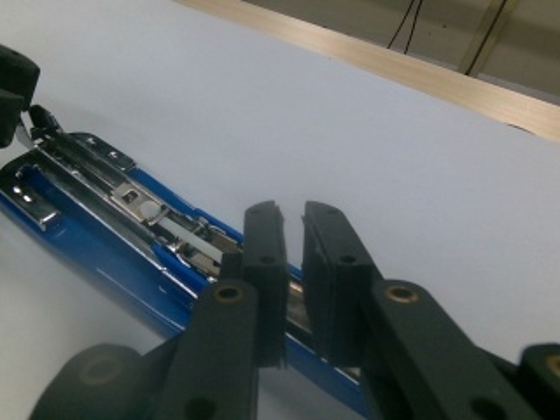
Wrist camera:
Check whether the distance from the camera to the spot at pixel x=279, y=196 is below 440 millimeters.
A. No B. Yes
B. Yes
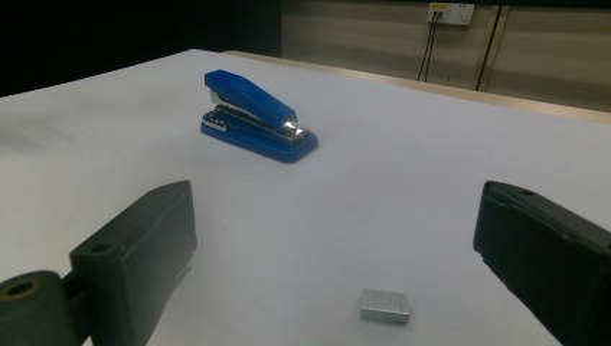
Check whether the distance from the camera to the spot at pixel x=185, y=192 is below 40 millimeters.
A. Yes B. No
B. No
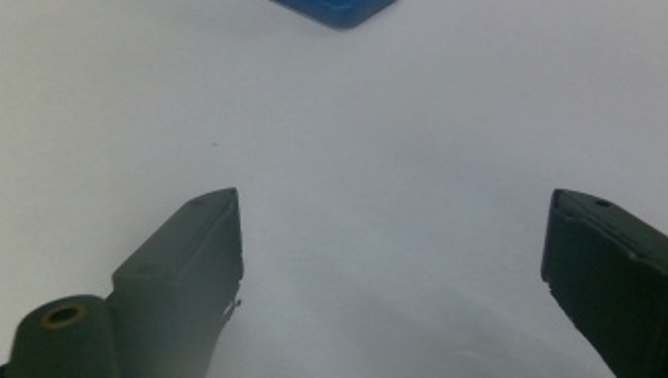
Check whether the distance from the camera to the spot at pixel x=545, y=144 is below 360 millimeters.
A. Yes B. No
A. Yes
